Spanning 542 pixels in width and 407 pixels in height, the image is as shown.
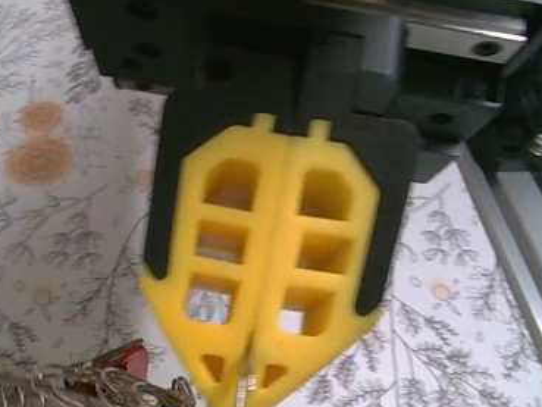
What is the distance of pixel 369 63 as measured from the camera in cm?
11.5

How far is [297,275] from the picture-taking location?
116 millimetres

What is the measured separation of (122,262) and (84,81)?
0.512 feet

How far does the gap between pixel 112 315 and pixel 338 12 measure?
0.660 feet

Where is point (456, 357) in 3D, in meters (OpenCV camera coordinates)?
(0.087, 0.074, 0.279)

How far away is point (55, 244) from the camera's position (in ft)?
0.964

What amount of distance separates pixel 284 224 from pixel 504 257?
0.244 m

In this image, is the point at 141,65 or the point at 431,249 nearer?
the point at 141,65

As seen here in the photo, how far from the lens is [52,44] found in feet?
1.345

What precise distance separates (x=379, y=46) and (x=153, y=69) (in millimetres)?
56

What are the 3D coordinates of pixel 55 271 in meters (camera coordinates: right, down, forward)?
(-0.111, 0.035, 0.283)

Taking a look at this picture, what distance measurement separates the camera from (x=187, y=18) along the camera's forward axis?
11.9 centimetres

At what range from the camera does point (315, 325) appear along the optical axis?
0.401ft

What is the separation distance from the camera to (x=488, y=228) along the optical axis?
1.108 feet

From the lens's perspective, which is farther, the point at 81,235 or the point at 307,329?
the point at 81,235

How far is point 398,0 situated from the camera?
0.126 m

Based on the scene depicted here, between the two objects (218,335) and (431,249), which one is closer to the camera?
(218,335)

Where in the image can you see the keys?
(125, 356)
